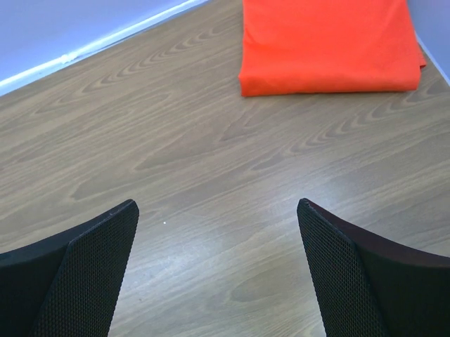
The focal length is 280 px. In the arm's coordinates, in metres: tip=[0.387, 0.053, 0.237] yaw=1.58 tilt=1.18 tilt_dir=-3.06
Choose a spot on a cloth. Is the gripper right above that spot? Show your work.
Cloth: at (306, 45)
Going straight down, the gripper lands at: (255, 235)
Error right in the picture ≈ 0.086 m
Error up in the picture ≈ 0.248 m
Picture right, in the arm's axes = (cos(yaw), sin(yaw)) = (cos(1.58), sin(1.58)) = (-0.009, 1.000)
Picture up, in the arm's axes = (-sin(yaw), cos(yaw)) = (-1.000, -0.009)
Move = error right · picture right + error up · picture up = 0.086 · (-0.009, 1.000) + 0.248 · (-1.000, -0.009) = (-0.249, 0.084) m
Target = tip + move = (0.387, 0.053) + (-0.249, 0.084) = (0.138, 0.137) m
Distance to move = √((-0.249)² + 0.084²) = 0.263 m
Lined up (within 0.02 m)? 0.263 ≥ 0.02, so no
